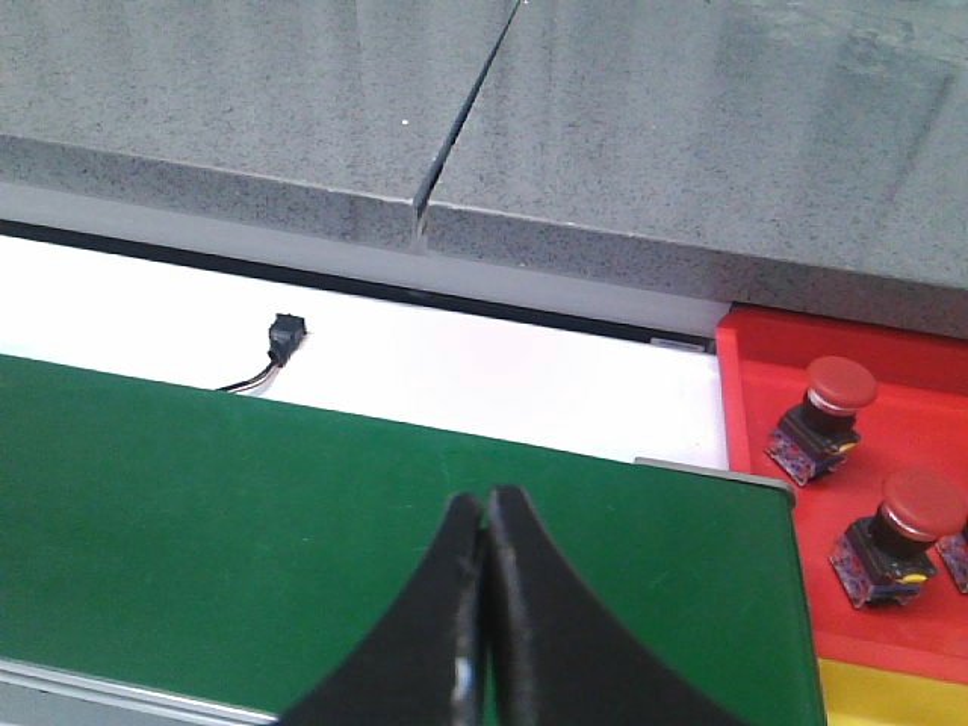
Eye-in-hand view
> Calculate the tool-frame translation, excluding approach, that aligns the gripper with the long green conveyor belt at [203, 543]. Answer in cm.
12.3 centimetres to the left, then 12.2 centimetres down
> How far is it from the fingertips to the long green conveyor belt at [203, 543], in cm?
24.5 centimetres
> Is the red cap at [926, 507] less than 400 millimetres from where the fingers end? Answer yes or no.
Yes
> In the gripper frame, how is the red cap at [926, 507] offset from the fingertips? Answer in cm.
20.6 centimetres to the right, then 12.4 centimetres down, then 20.8 centimetres forward
